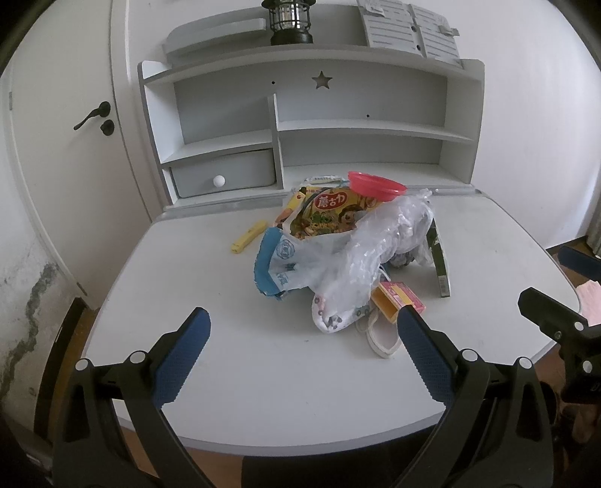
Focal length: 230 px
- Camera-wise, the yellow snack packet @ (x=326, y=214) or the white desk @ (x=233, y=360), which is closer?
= white desk
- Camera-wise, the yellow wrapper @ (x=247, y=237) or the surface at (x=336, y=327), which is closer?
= surface at (x=336, y=327)
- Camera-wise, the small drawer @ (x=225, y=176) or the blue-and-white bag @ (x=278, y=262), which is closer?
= blue-and-white bag
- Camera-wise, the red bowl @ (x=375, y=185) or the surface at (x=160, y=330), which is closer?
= surface at (x=160, y=330)
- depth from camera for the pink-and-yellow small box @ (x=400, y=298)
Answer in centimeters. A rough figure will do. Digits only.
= 19
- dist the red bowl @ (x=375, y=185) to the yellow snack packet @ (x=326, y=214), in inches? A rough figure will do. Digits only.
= 3
